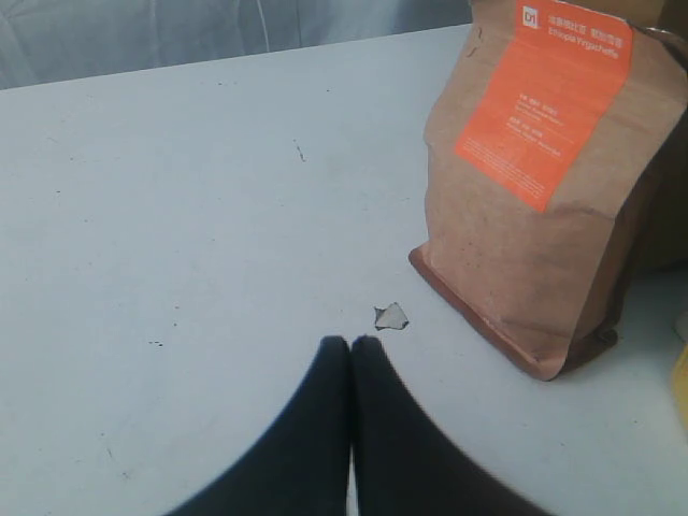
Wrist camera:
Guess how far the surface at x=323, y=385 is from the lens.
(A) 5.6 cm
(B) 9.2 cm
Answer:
B
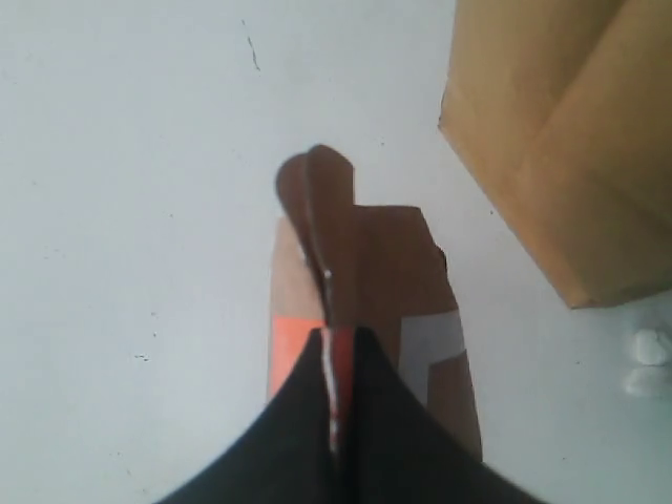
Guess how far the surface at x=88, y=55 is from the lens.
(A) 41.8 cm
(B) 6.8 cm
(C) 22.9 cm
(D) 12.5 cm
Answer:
A
